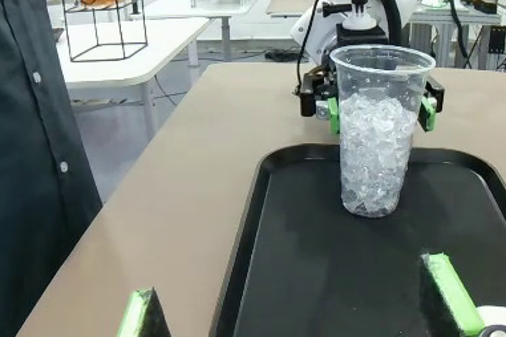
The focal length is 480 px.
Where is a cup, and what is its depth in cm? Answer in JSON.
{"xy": [380, 77], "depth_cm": 37.6}
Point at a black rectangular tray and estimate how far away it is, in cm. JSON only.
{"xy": [320, 327], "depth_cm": 32.6}
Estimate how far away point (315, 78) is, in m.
0.51
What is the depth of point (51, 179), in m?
0.45
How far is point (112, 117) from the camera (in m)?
3.13
